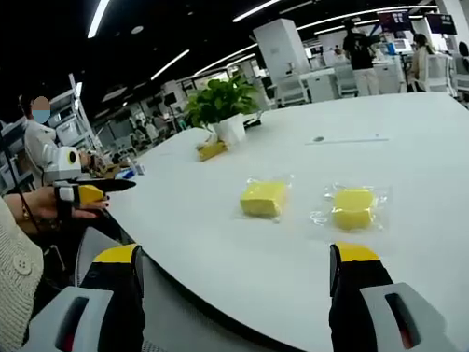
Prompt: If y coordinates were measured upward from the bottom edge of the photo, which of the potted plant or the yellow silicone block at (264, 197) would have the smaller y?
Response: the yellow silicone block

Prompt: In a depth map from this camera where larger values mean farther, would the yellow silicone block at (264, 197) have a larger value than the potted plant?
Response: no

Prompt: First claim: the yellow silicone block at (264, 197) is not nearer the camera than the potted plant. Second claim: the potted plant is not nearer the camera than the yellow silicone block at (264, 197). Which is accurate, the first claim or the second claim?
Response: the second claim

